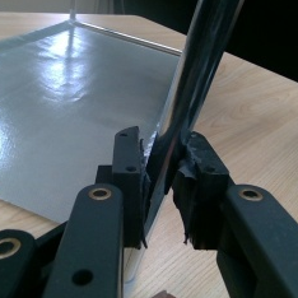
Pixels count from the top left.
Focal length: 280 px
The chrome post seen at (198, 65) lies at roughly 79mm from the camera.
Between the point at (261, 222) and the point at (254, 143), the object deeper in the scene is the point at (254, 143).
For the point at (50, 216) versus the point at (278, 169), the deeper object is the point at (278, 169).
